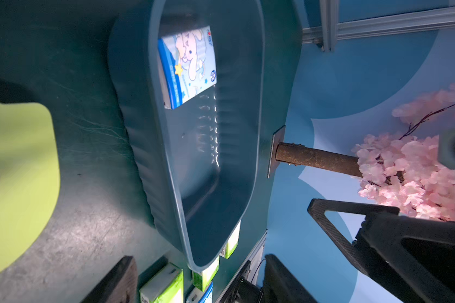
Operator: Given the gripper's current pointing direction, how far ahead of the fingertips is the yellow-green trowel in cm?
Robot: That'd be 2.2 cm.
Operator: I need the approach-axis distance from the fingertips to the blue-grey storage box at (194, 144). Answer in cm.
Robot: 15.3 cm ahead.
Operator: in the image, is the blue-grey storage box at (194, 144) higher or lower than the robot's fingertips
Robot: In the image, the blue-grey storage box at (194, 144) appears higher than the robot's fingertips.
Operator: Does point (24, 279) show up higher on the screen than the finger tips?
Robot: No.
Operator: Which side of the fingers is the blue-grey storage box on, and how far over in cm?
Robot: 0.8 cm to the left, roughly.
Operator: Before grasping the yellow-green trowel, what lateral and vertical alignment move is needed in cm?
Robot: Approximately 10.5 cm to the left and 4.4 cm up.
